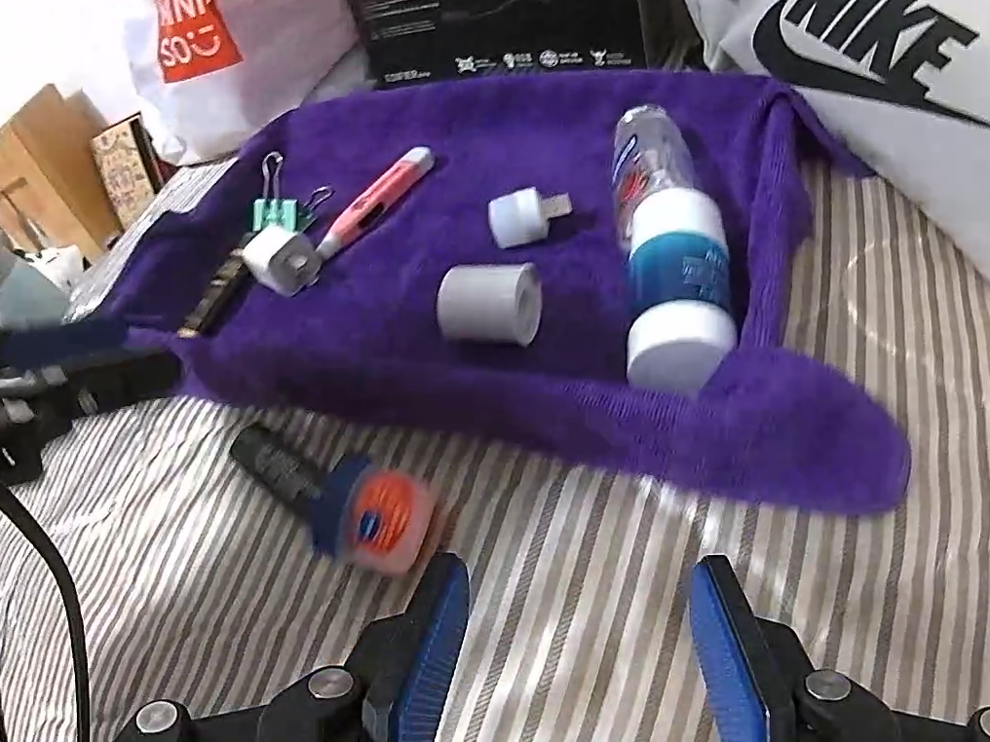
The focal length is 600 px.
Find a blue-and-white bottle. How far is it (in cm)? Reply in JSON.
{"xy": [675, 262], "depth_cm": 19.0}
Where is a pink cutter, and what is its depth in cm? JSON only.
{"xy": [378, 204], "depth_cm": 29.1}
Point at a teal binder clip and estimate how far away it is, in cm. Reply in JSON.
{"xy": [276, 210], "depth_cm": 29.5}
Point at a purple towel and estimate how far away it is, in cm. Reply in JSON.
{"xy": [471, 379], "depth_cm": 18.0}
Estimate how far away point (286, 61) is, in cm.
34.2
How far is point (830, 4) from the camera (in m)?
0.197
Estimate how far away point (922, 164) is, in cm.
20.1
